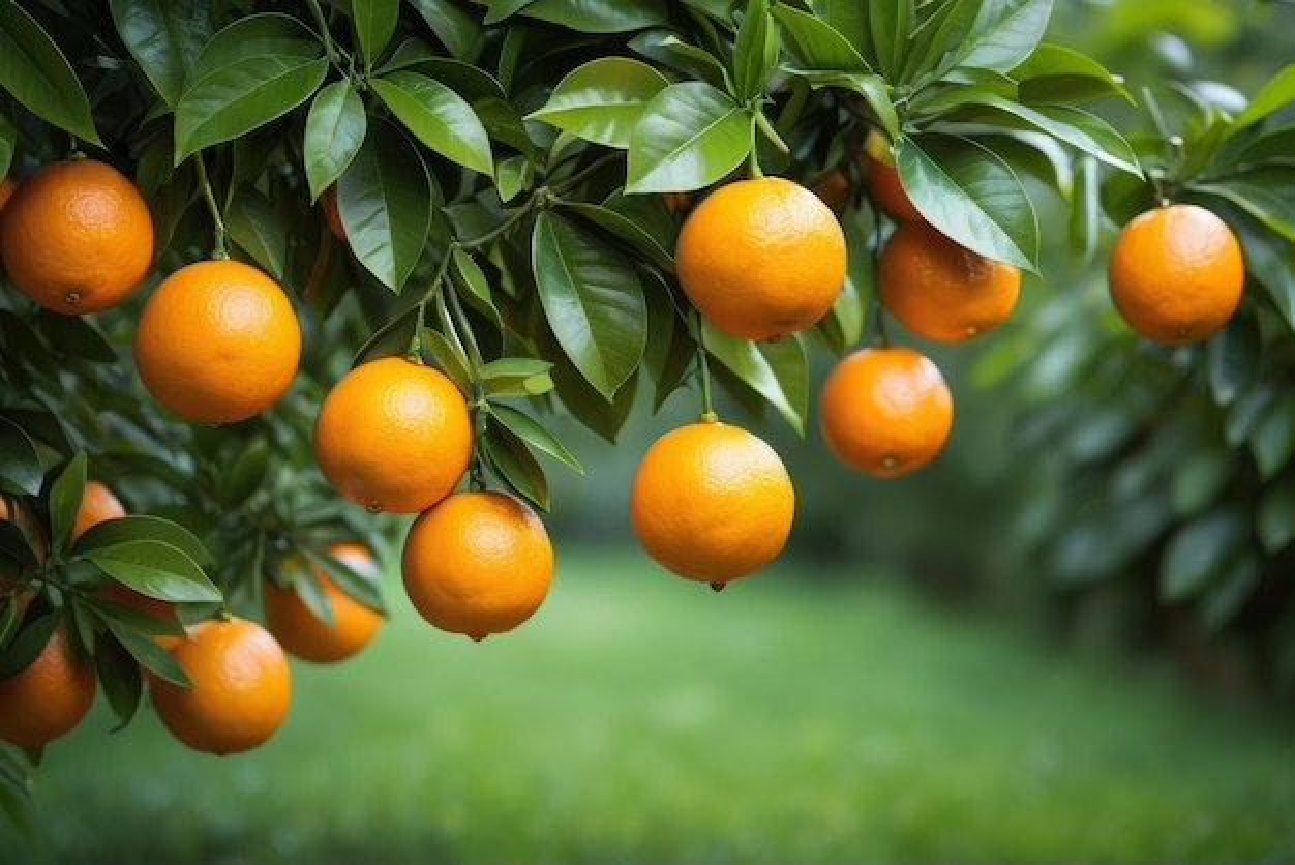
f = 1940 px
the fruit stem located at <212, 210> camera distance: 860 mm
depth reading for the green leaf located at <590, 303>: 864 mm
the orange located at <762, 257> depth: 816 mm
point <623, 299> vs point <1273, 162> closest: point <623, 299>
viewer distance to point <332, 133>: 816 mm
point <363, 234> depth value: 842 mm
